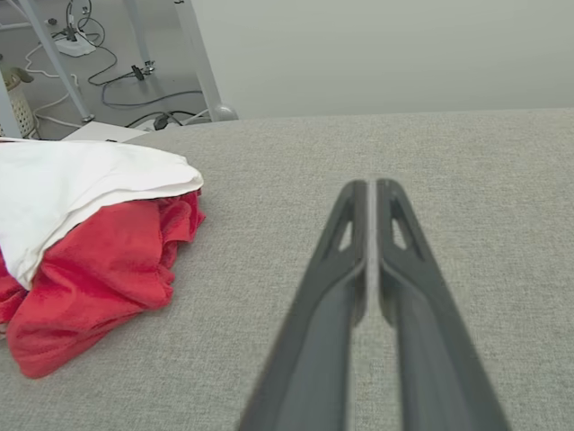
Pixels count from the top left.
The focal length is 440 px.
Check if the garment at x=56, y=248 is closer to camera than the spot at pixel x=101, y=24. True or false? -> true
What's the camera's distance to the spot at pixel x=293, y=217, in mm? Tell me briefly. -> It's about 340 millimeters away.
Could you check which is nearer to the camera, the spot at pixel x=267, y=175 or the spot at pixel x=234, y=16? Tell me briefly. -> The spot at pixel x=267, y=175, I think.
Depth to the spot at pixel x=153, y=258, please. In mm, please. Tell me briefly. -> Around 292 millimeters.
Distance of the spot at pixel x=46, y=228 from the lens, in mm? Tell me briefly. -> The spot at pixel x=46, y=228 sits about 296 millimeters away.
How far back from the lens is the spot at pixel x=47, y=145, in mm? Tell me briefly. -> Depth: 333 millimeters.
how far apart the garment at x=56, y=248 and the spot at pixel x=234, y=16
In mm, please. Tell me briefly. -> It comes to 494 millimeters.
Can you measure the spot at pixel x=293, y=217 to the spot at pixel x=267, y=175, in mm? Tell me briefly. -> 65 millimeters or so.
